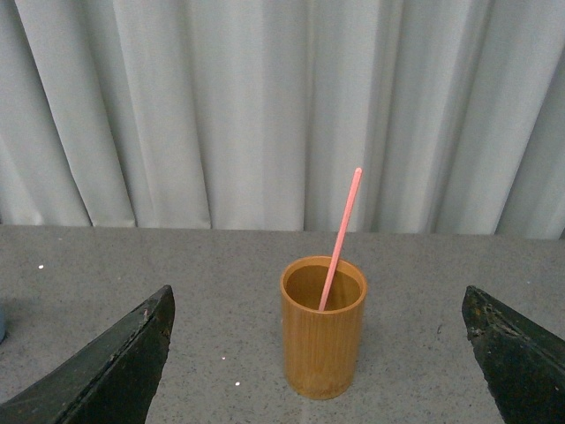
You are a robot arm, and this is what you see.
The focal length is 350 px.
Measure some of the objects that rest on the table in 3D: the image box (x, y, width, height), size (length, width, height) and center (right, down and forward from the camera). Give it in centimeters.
brown cup: [281, 256, 86, 143], [8.0, 8.0, 12.7], [3.9, 12.5, 36.7] cm

